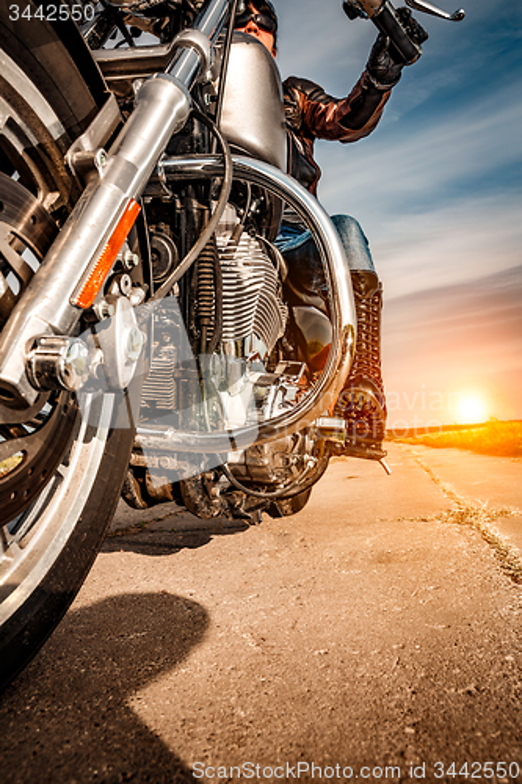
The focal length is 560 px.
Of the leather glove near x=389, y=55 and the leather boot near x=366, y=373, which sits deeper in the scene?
The leather boot

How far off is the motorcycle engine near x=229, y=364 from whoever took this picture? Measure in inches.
34.3in

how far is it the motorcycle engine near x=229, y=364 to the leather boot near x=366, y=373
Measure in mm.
383mm

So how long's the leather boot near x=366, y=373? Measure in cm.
37.6cm

